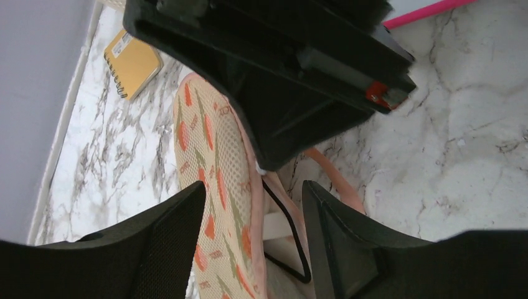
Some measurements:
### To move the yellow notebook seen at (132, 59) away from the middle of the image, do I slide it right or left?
left

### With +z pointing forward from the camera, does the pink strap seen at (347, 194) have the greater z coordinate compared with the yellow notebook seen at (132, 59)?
no

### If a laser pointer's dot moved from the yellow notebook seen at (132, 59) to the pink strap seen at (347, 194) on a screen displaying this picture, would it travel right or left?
right

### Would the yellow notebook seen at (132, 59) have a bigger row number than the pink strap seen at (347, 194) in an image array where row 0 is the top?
no

